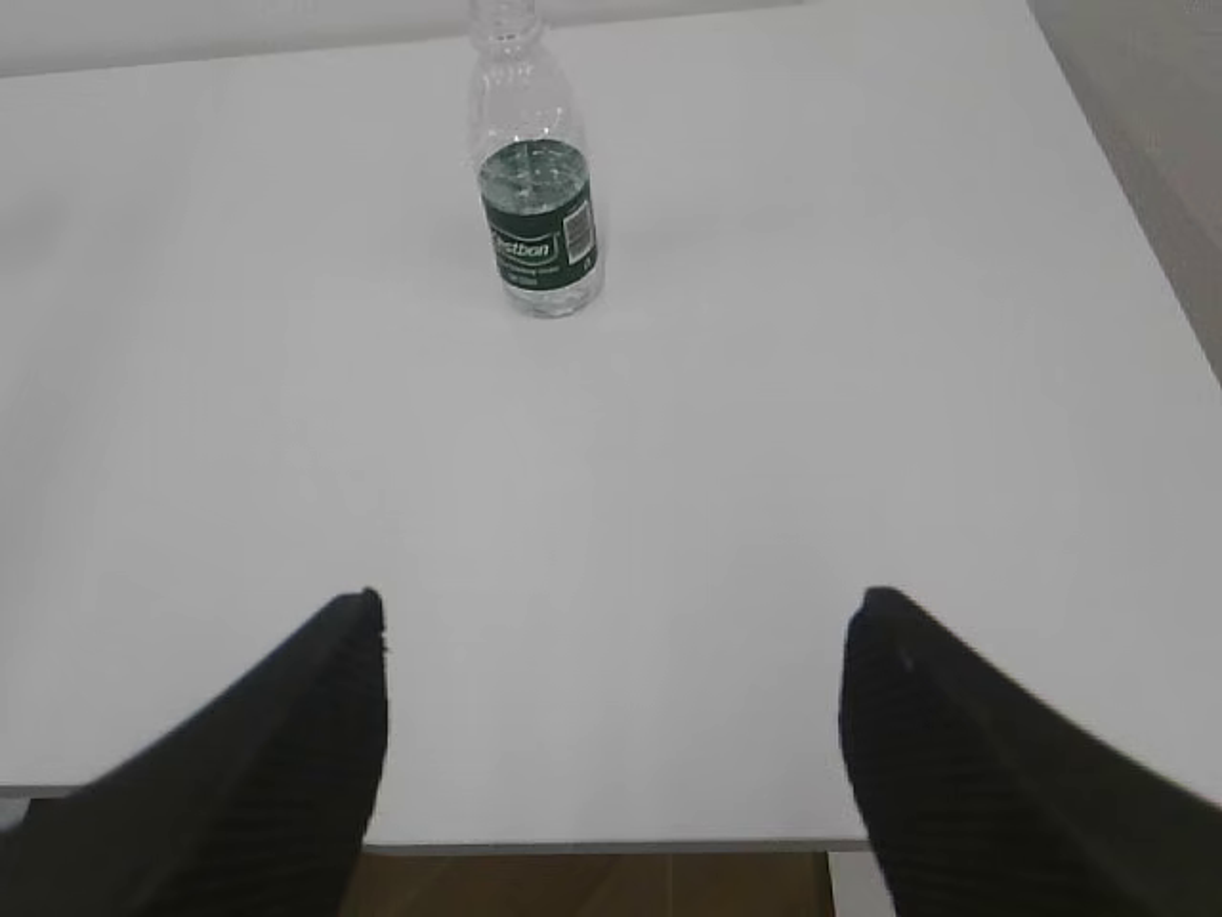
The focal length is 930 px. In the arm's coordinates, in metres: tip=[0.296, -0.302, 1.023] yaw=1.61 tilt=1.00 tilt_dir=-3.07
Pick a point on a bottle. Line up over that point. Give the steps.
Bottle: pixel (537, 176)
Where the gripper would land: (630, 887)
Gap right in the picture ≈ -0.035 m
Gap up in the picture ≈ 0.304 m
Picture right, in the arm's axes = (cos(yaw), sin(yaw)) = (cos(1.61), sin(1.61)) = (-0.039, 0.999)
Picture up, in the arm's axes = (-sin(yaw), cos(yaw)) = (-0.999, -0.039)
Move = gap right × picture right + gap up × picture up = -0.035 × (-0.039, 0.999) + 0.304 × (-0.999, -0.039) = (-0.302, -0.047) m
Goal = tip + move = (0.296, -0.302) + (-0.302, -0.047) = (-0.006, -0.349) m
Distance to move = √((-0.302)² + (-0.047)²) = 0.306 m
Lined up to begin with (within 0.02 m)? 0.306 ≥ 0.02, so no
